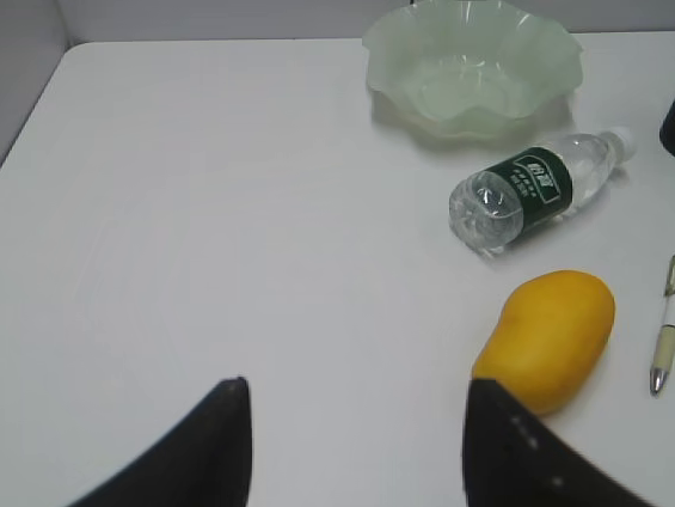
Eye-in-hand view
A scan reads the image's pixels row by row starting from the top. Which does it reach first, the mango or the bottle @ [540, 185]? The bottle.
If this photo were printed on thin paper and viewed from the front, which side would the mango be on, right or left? Right.
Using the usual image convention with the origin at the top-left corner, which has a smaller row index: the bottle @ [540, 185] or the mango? The bottle.
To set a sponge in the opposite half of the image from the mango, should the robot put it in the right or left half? Left.
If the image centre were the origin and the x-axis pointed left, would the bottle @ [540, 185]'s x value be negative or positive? Negative.
